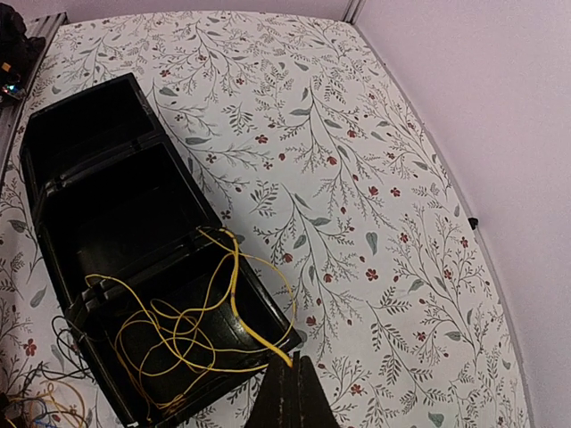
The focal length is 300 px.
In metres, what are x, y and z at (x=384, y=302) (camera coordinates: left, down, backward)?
(-0.121, 0.113, -0.353)

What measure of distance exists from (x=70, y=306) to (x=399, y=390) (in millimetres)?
364

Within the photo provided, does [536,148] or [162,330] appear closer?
[162,330]

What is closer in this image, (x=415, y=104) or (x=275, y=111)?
(x=275, y=111)

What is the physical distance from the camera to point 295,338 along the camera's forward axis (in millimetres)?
232

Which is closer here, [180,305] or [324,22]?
[180,305]

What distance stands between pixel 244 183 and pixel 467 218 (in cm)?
38.8

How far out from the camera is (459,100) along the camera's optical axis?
473 mm

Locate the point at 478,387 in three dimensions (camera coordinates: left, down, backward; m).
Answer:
(-0.275, 0.251, -0.325)

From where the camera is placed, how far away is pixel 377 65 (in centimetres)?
60.1

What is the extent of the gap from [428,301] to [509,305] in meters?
0.196

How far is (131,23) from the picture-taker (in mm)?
485

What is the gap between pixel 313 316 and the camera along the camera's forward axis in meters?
0.324

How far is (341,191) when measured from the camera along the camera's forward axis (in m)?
0.413

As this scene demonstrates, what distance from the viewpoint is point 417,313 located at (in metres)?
0.356

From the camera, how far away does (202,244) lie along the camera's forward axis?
0.821ft

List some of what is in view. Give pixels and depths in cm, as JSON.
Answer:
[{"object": "black tray", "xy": [53, 224], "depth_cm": 25.9}]

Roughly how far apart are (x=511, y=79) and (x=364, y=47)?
0.366 m
